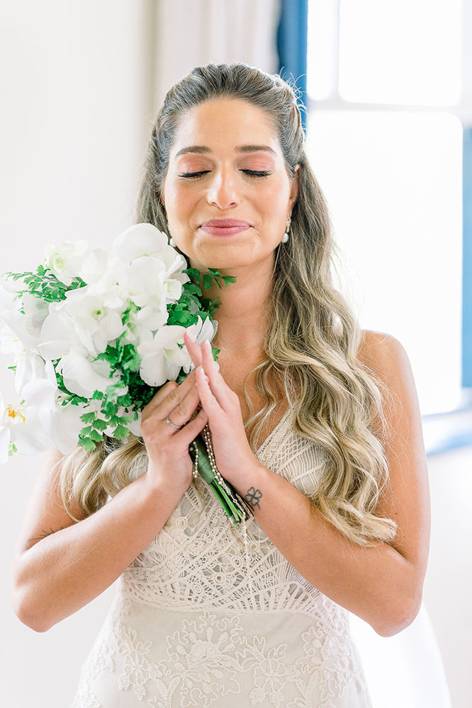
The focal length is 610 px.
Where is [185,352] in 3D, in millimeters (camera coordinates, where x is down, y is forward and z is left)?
(-3, 1022, 86)

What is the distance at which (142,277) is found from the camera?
0.96 meters

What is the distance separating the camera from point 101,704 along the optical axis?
48.8 inches

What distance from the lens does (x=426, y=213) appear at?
122 inches

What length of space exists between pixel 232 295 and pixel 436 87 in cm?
222

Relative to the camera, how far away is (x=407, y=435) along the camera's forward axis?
125 cm

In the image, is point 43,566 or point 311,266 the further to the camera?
point 311,266

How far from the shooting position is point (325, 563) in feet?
3.68

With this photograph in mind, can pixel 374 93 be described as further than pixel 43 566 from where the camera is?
Yes

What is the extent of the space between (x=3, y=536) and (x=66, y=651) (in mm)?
469

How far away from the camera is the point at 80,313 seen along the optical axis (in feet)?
3.01

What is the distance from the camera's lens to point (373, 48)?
2850mm

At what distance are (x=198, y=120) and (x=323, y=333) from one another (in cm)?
56

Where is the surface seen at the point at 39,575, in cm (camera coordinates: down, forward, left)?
(44, 121, 39)

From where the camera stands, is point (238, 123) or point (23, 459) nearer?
point (238, 123)

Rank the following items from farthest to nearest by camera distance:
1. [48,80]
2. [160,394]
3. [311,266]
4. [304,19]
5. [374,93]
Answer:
[374,93]
[304,19]
[48,80]
[311,266]
[160,394]

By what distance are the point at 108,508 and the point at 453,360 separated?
8.26 feet

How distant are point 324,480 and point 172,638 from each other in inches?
17.5

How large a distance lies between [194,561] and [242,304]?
1.91 feet

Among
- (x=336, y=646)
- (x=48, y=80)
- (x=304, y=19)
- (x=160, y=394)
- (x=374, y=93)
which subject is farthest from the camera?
(x=374, y=93)

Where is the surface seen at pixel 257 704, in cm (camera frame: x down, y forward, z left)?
(68, 117, -4)

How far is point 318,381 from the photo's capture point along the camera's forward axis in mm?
1335

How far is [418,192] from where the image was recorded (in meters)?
3.06
